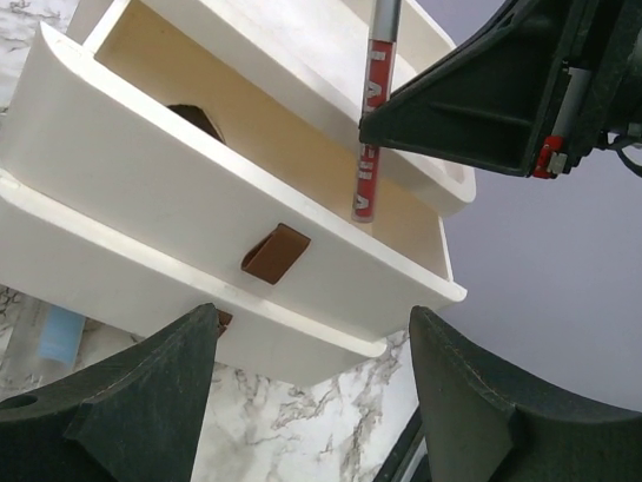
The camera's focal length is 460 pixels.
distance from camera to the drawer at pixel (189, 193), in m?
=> 0.222
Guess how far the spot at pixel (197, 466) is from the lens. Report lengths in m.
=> 0.360
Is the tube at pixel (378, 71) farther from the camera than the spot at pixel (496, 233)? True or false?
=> false
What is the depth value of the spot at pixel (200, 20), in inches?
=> 9.1
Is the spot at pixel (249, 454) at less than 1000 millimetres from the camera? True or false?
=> true
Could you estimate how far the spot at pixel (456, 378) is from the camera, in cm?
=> 9.2
